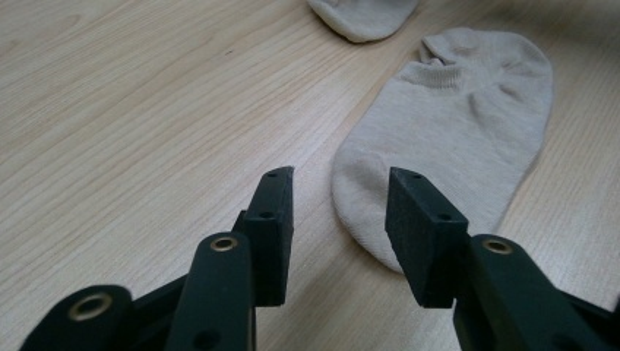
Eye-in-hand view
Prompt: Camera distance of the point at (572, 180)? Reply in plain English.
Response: Roughly 0.159 m from the viewpoint.

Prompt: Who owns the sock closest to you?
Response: I can't tell from the photo.

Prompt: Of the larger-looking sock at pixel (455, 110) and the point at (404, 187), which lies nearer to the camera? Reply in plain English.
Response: The point at (404, 187) sits closer.

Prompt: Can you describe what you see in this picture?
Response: My two black gripper fingers are reaching over a light wood-grain surface where a beige ankle sock lies, with part of another beige item at the top edge.

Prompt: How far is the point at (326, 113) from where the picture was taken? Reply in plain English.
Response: Looks like 0.181 m.

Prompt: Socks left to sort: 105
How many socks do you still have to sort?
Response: 105 socks.

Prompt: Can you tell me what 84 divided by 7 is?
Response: 84 divided by 7 is 12.

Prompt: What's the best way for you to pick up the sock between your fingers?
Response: Pinch a fold of fabric and lift gently.

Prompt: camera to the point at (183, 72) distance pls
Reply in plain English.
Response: Depth: 0.199 m.

